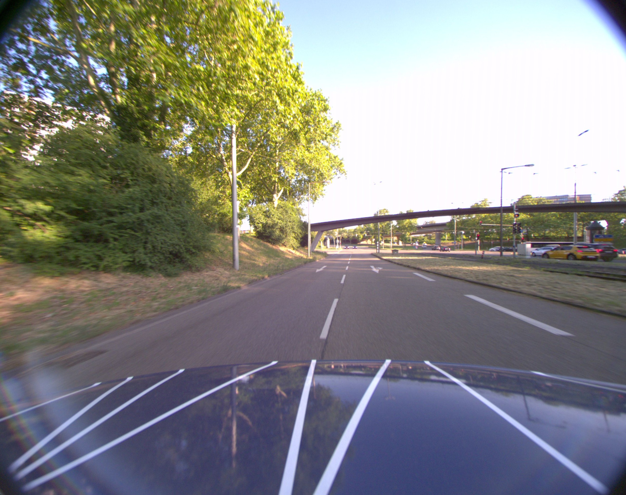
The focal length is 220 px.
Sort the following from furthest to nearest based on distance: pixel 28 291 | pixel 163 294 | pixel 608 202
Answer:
1. pixel 608 202
2. pixel 163 294
3. pixel 28 291

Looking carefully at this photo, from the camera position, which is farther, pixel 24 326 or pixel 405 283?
pixel 405 283

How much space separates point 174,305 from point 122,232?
4.12m

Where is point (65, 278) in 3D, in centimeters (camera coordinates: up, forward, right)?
(-82, 635, -719)

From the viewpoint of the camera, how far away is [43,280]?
5731 mm

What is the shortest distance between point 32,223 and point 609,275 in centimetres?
2158

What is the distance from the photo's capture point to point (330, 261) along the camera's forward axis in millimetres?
23550

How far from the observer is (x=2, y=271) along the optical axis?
571 cm

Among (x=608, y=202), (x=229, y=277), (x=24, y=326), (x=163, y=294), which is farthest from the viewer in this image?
(x=608, y=202)

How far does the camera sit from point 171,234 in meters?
9.18

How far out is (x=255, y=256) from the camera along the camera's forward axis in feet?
59.5

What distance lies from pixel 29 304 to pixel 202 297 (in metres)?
3.65

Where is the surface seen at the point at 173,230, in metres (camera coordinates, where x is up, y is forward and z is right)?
(0.77, 8.56, -5.49)

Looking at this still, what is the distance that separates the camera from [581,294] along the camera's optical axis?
232 inches

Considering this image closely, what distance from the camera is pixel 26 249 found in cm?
579

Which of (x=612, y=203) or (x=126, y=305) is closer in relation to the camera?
(x=126, y=305)

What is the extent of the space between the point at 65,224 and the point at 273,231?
1991 cm

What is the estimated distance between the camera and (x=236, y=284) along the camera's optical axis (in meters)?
9.56

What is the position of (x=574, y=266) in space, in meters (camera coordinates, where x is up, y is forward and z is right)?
(-0.95, 12.19, 14.42)

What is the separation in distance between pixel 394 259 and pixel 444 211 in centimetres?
1633

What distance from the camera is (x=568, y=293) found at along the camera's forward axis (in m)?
6.06

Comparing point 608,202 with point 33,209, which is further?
point 608,202

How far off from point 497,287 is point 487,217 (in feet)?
292
